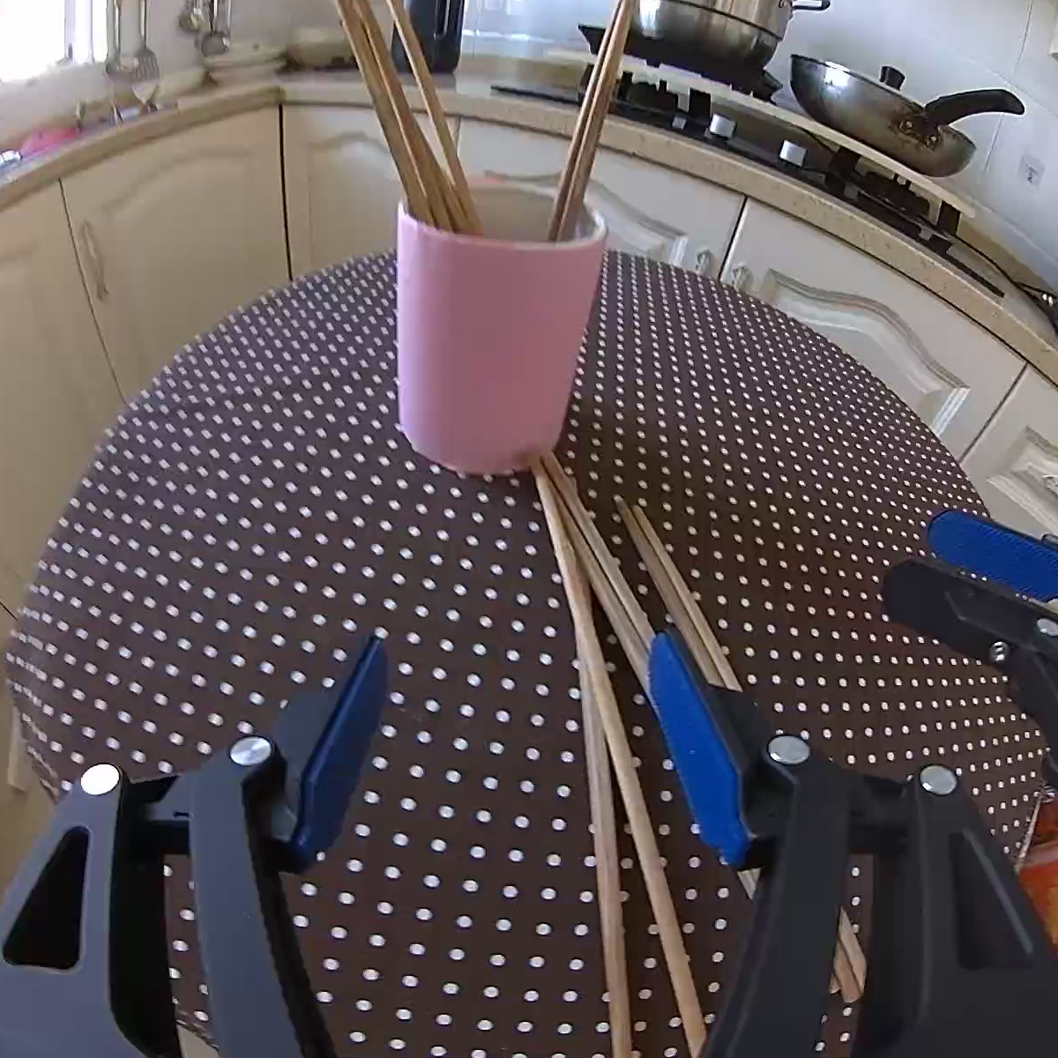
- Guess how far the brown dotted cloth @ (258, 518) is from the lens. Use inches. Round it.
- Relative to the camera, the brown dotted cloth @ (258, 518) sits at a depth of 8in.
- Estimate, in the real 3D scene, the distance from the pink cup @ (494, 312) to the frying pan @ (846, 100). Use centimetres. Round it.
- The pink cup @ (494, 312) and the frying pan @ (846, 100) sit about 71cm from each other.
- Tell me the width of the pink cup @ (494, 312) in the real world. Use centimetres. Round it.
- Measured across, the pink cup @ (494, 312) comes to 7cm.
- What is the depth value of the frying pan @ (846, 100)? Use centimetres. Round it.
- The distance from the camera to the frying pan @ (846, 100) is 47cm.
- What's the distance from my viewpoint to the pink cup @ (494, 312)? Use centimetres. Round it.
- From where the picture was taken, the pink cup @ (494, 312) is about 18cm away.
